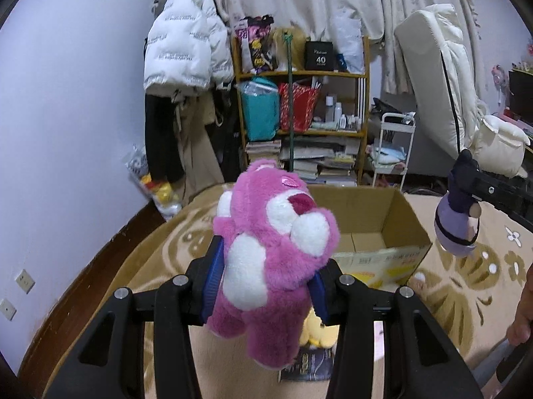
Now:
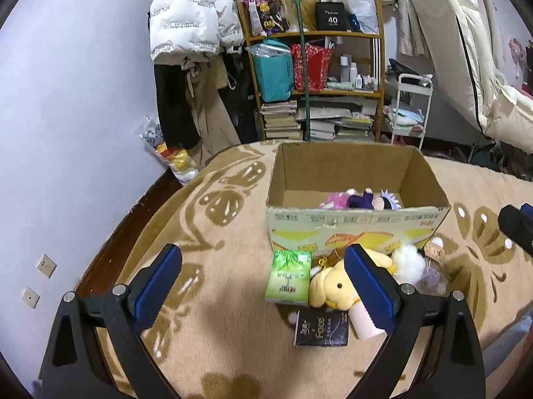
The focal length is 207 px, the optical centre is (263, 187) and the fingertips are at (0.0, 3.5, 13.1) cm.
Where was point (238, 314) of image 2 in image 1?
[221, 350]
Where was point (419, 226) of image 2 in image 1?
[401, 265]
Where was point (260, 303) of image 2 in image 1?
[243, 340]
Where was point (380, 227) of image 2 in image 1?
[362, 268]
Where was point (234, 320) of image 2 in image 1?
[218, 356]
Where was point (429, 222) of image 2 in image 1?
[411, 260]
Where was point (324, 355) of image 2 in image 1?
[309, 389]
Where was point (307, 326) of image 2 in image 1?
[292, 364]
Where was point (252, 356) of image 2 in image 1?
[236, 390]
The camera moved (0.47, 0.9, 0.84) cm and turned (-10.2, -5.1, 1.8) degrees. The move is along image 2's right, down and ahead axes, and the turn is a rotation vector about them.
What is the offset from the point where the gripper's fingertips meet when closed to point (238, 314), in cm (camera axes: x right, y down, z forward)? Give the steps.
Same point in image 1: (221, 350)
Lens distortion: too large to triangulate
Estimated depth ≈ 24.1 cm
Right of the camera ≈ -3.4 cm
Down from the camera ≈ 17.2 cm
From the fingertips = (right, down, depth) − fingertips = (-3.4, 17.2, 24.1) − (0.0, 3.5, 13.1) = (-3.4, 13.7, 11.0) cm
Is that point where the fingertips would close? no
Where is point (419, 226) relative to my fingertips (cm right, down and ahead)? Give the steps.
Same point in image 1: (401, 265)
Lens distortion: too large to triangulate
Estimated depth ≈ 21.0 cm
Right of the camera ≈ 20.6 cm
Down from the camera ≈ 5.1 cm
From the fingertips = (right, down, depth) − fingertips = (20.6, 5.1, 21.0) − (0.0, 3.5, 13.1) = (20.6, 1.6, 7.9) cm
Is that point where the fingertips would close? no
